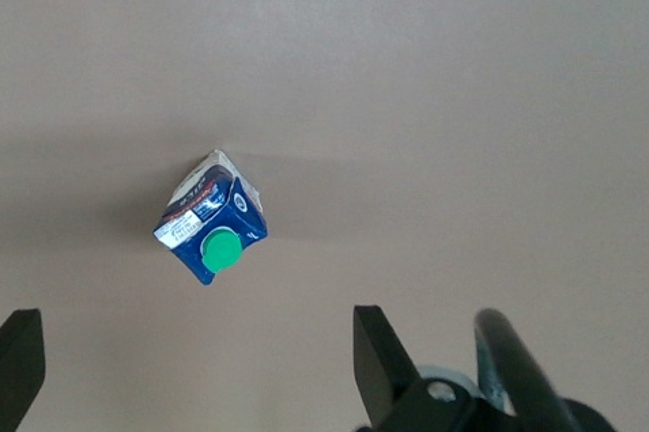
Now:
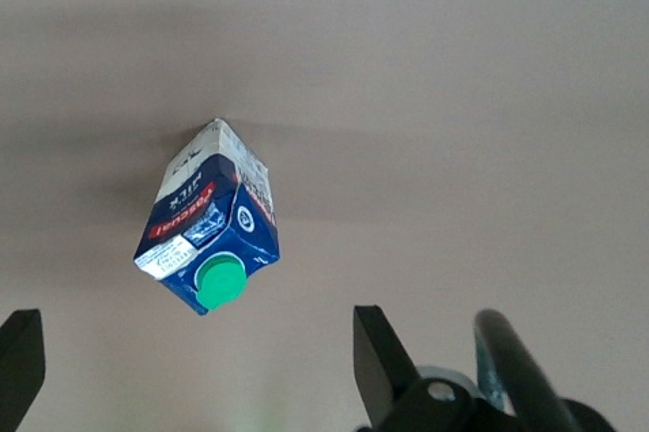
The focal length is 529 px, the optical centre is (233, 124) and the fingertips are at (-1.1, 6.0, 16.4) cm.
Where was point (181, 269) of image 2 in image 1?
[190, 239]
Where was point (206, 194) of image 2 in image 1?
[209, 188]
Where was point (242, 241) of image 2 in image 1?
[238, 217]
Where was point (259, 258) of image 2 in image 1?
[251, 234]
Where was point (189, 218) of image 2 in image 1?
[196, 202]
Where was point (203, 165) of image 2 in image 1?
[206, 173]
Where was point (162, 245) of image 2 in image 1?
[176, 219]
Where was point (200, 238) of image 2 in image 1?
[206, 212]
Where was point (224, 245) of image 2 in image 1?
[224, 220]
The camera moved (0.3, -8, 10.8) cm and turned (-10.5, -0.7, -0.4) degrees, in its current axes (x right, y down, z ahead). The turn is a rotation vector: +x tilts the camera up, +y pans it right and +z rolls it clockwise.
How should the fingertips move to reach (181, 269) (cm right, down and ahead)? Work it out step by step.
Match in image 1: (190, 239)
Lens distortion: small
Without the rotation = (190, 239) rotated by (10.5, 0.7, 0.4) degrees = (197, 140)
Shift in y = 140 - 269 = -129 px
Pixels from centre = 140 - 124 = 16 px
Depth = (focal length * move down - pixels from centre * move ahead) / shift = (529 * (-8) - 16 * 10.8) / (-129) = (-4232 - 172.8) / (-129) = -4404.8 / (-129) = 34.1 cm
Right of the camera = (x - centre x) * depth / focal length = (181 - 233) * 34.1 / 529 = -3.4 cm
Down from the camera = (y - centre y) * depth / focal length = (269 - 124) * 34.1 / 529 = 9.3 cm
From the fingertips = (right, down, depth) - fingertips = (-3.4, 9.3, 34.1) - (-1.1, 6.0, 16.4) = (-2.3, 3.3, 17.7) cm
Is that point where the fingertips would close? no
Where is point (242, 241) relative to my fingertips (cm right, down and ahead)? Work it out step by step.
Match in image 1: (238, 217)
Lens distortion: small
Without the rotation = (238, 217) rotated by (10.5, 0.7, 0.4) degrees = (244, 119)
Shift in y = 119 - 241 = -122 px
Pixels from centre = 119 - 124 = -5 px
Depth = (focal length * move down - pixels from centre * move ahead) / shift = (529 * (-8) - (-5) * 10.8) / (-122) = (-4232 - (-54)) / (-122) = -4178 / (-122) = 34.2 cm
Right of the camera = (x - centre x) * depth / focal length = (242 - 233) * 34.2 / 529 = 0.6 cm
Down from the camera = (y - centre y) * depth / focal length = (241 - 124) * 34.2 / 529 = 7.6 cm
From the fingertips = (right, down, depth) - fingertips = (0.6, 7.6, 34.2) - (-1.1, 6.0, 16.4) = (1.7, 1.6, 17.8) cm
Is that point where the fingertips would close? no
